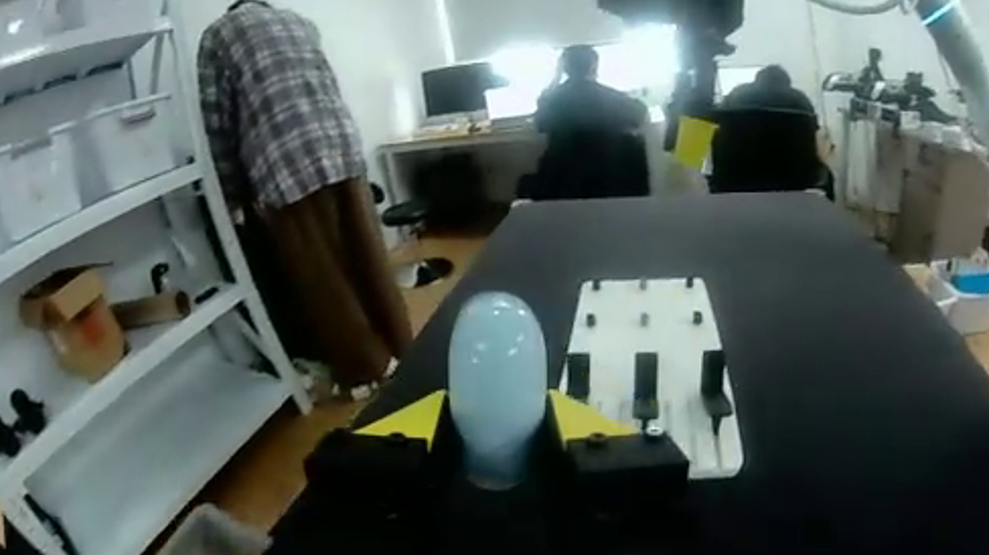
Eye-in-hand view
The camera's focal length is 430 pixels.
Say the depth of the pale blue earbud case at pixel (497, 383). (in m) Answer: approx. 0.10 meters
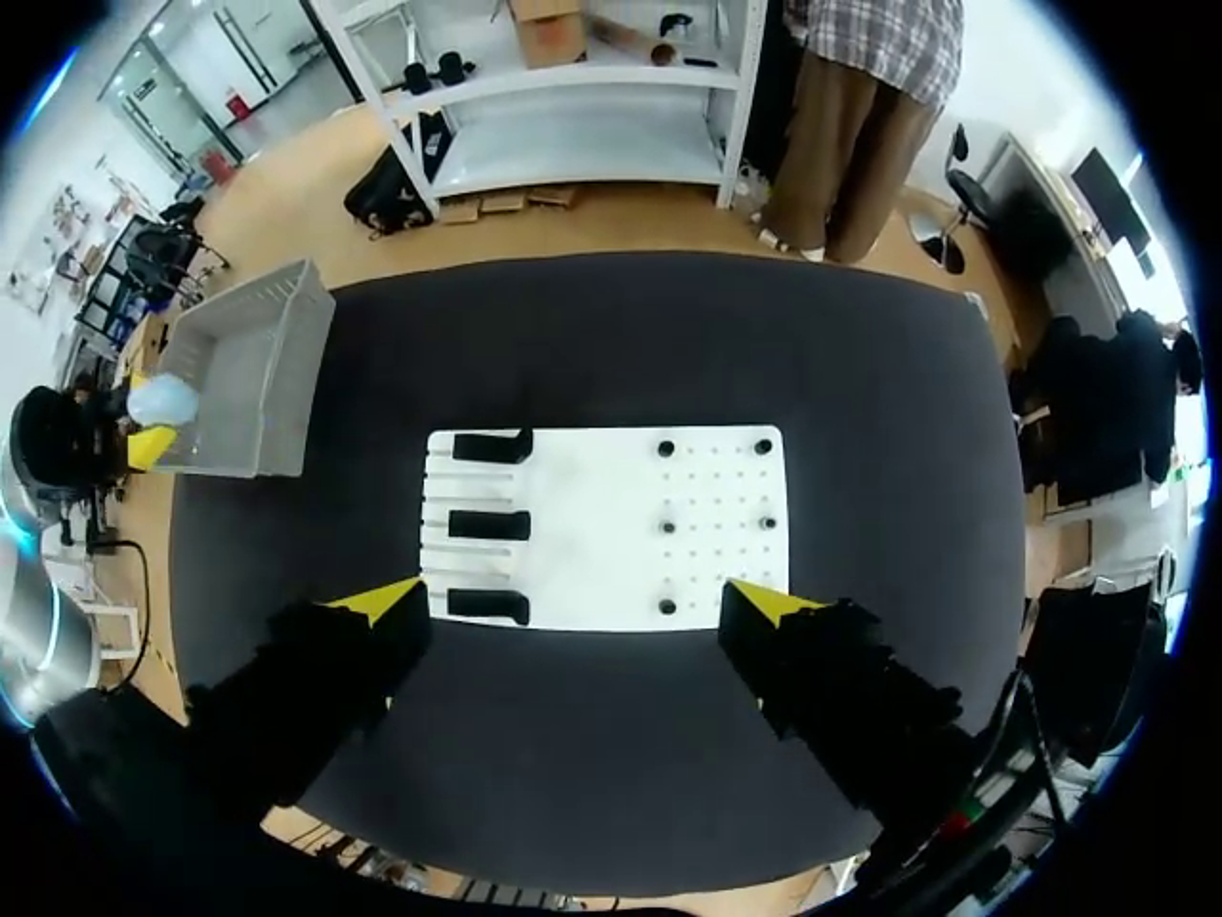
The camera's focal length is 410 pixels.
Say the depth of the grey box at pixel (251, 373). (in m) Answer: approx. 0.39 meters
